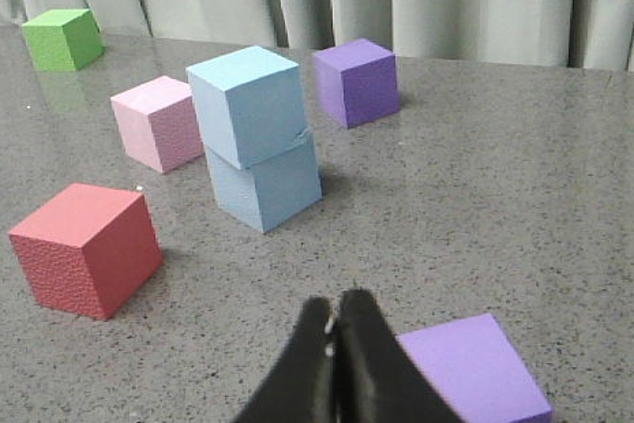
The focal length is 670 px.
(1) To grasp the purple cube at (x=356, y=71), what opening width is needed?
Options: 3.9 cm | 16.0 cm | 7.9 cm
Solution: 7.9 cm
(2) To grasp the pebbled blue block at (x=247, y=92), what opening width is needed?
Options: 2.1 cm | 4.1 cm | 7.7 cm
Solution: 7.7 cm
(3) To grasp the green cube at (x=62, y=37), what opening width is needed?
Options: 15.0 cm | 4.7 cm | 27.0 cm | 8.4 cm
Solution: 8.4 cm
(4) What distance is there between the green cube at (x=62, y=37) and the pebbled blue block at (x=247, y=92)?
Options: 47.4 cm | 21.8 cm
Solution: 47.4 cm
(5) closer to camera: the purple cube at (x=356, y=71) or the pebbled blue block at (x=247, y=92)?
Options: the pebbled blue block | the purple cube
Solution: the pebbled blue block
